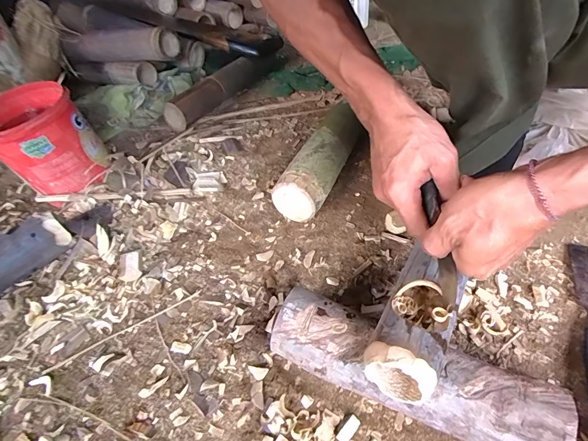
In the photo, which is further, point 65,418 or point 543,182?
point 65,418

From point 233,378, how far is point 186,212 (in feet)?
0.937

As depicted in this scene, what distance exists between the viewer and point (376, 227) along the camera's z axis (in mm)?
503

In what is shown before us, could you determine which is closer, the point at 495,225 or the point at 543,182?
the point at 543,182

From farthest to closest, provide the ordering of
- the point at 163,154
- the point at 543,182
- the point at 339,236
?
the point at 163,154 → the point at 339,236 → the point at 543,182

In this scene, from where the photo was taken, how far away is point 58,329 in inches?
18.17

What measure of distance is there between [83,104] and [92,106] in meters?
0.032

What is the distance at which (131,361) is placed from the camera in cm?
41.8

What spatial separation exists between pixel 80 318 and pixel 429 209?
44.1 centimetres

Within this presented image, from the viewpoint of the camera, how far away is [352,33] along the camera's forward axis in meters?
0.316

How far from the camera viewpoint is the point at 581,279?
0.395m

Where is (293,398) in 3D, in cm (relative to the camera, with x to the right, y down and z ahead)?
(0.0, 18.2, 36.1)

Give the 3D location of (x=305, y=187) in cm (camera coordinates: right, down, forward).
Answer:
(1.7, -4.5, 47.9)

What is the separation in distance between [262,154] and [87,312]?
1.207ft

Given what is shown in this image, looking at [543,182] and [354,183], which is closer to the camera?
[543,182]

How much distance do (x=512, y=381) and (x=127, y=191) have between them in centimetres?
56.8

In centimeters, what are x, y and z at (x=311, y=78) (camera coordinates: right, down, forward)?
(4.2, -32.5, 79.8)

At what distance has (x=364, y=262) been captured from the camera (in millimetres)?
462

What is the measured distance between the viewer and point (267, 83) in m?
0.807

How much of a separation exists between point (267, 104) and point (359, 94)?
0.499 m

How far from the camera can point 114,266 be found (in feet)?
1.646

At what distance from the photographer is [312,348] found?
1.129ft

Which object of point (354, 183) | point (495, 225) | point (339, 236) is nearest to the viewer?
point (495, 225)
